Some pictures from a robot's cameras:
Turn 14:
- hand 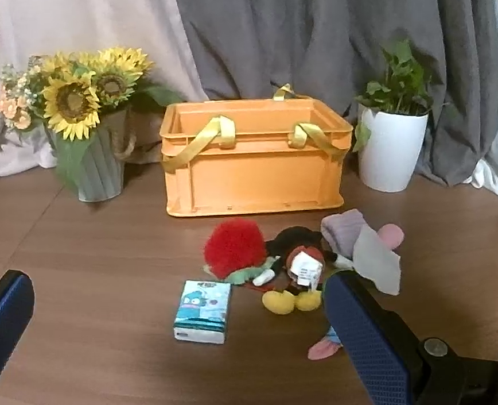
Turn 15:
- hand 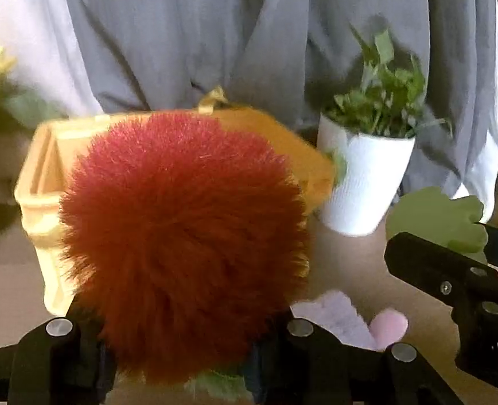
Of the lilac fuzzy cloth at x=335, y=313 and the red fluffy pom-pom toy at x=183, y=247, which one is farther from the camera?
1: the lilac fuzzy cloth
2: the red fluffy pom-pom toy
1
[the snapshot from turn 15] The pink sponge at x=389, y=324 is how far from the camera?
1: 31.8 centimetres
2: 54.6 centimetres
1
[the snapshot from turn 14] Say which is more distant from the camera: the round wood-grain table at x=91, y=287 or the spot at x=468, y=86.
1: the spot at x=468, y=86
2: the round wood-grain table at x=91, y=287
1
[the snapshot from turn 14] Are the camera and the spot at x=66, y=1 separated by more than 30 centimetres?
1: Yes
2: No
1
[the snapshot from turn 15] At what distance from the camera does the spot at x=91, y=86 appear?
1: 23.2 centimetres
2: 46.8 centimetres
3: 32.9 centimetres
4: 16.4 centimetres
2
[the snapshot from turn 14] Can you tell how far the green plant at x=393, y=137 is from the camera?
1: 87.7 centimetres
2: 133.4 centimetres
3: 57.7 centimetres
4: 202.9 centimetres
3
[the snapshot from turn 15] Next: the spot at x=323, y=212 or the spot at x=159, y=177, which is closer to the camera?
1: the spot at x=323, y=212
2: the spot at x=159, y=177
2
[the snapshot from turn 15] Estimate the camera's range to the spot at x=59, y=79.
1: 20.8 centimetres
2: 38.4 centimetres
2
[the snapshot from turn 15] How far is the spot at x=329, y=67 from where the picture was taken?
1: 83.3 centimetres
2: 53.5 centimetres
2
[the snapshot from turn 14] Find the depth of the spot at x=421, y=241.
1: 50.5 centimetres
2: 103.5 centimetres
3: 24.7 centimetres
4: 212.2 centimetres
1
